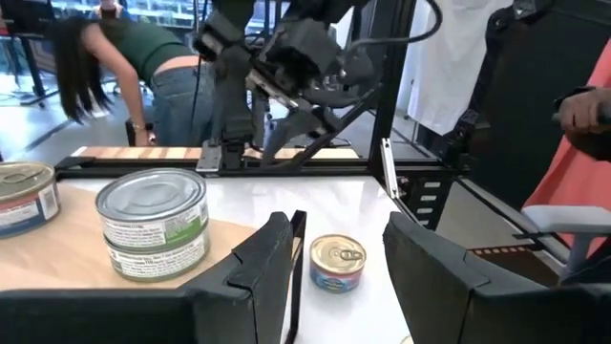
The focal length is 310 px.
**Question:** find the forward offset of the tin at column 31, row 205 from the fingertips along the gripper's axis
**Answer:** About 16.5 cm.

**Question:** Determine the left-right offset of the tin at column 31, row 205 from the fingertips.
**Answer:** It comes to 27.3 cm to the left.

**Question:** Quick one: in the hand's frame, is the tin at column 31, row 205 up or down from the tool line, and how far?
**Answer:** It's 7.1 cm down.

